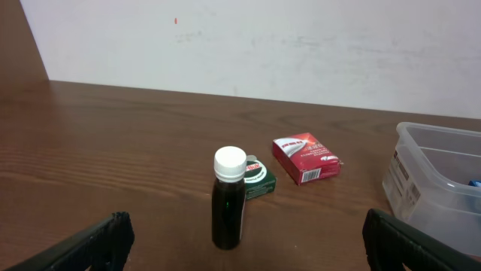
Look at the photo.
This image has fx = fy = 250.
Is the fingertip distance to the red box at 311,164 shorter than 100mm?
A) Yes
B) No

B)

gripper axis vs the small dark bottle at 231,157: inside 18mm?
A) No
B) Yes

A)

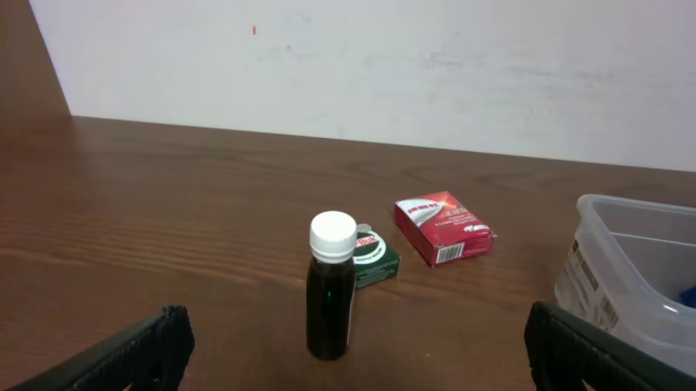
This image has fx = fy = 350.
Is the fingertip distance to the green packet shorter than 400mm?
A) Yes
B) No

A)

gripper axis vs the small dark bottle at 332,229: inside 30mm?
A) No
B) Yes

A)

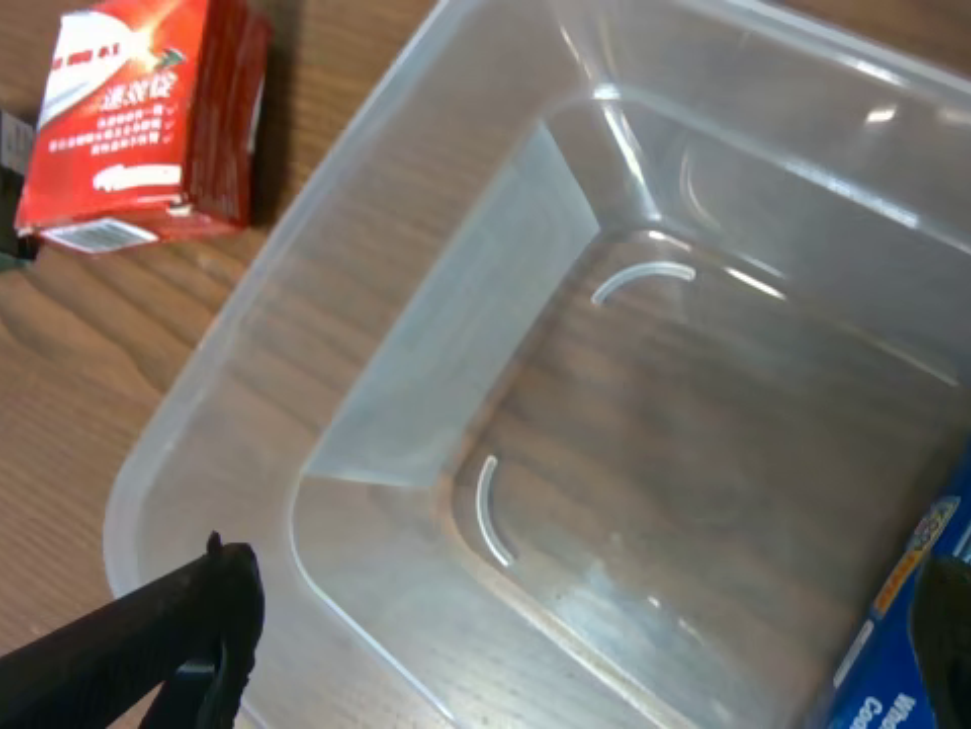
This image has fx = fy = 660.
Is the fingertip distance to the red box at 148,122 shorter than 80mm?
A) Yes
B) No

B)

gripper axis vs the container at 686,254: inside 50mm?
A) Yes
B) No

A)

